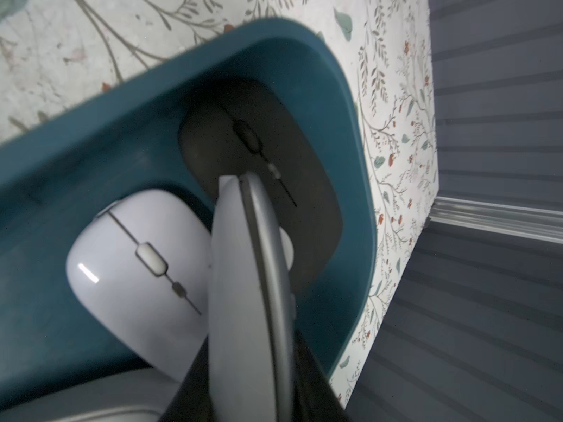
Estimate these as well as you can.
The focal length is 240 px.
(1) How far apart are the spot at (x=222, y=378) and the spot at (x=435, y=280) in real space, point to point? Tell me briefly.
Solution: Approximately 55.8 cm.
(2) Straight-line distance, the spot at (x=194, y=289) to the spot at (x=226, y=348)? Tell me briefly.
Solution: Somewhere around 5.7 cm.
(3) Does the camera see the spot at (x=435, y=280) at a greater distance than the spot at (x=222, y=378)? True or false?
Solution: True.
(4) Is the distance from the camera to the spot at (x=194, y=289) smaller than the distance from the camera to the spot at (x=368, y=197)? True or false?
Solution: True.
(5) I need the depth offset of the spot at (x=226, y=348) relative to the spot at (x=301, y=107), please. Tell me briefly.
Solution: Approximately -5.5 cm.
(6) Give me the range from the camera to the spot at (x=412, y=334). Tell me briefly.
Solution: Maybe 46.4 cm.
